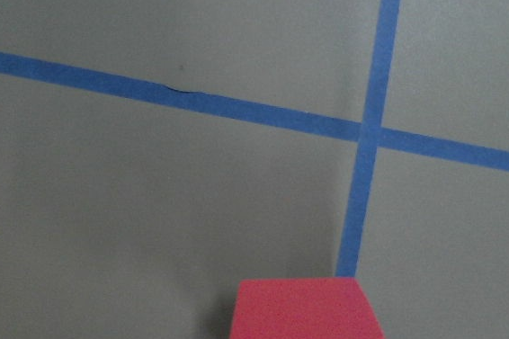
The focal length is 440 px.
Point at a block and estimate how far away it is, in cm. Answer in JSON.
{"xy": [317, 323], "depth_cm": 15.8}
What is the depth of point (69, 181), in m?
0.21
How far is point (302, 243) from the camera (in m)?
0.22
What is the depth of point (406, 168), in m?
0.22
